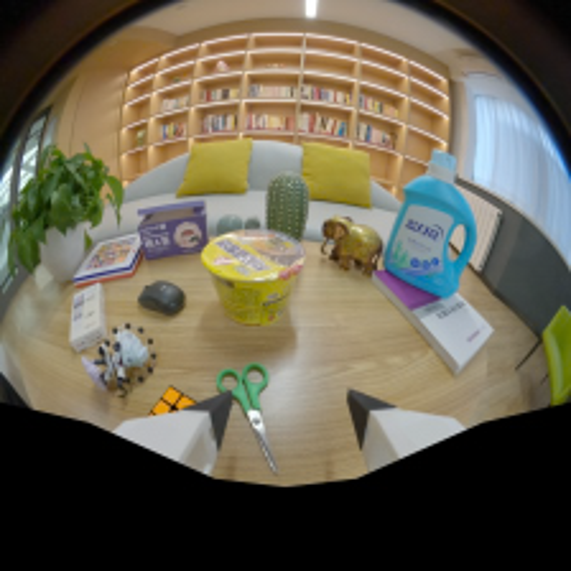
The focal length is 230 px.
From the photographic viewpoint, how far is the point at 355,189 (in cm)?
101.2

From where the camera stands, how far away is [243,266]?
270 mm

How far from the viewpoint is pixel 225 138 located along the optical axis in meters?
1.98

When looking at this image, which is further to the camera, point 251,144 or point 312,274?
point 251,144

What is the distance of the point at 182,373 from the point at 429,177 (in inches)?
19.38

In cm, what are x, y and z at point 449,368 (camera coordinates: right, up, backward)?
(25.5, -12.6, -25.7)

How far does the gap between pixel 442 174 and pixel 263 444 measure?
0.47 meters

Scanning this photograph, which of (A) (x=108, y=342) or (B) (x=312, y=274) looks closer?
(A) (x=108, y=342)

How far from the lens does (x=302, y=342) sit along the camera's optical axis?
0.30 meters

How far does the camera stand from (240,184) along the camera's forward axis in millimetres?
1075

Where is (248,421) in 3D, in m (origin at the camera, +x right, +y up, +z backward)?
(-0.040, -0.146, -0.207)

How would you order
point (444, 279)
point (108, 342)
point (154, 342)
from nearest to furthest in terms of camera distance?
1. point (108, 342)
2. point (154, 342)
3. point (444, 279)

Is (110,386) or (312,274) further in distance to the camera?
(312,274)

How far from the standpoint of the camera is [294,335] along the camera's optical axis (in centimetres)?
31.3

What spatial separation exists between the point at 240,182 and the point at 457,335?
1.14m

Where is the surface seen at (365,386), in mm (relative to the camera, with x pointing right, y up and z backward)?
(101, -125, -248)

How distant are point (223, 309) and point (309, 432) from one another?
8.81 inches

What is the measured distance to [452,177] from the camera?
0.27 meters

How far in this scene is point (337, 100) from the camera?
1.63 metres

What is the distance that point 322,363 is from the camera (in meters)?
0.28

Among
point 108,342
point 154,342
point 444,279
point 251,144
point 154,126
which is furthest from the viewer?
point 154,126

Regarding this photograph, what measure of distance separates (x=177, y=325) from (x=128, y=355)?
0.340 ft

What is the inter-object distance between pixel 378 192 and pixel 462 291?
2.865 feet
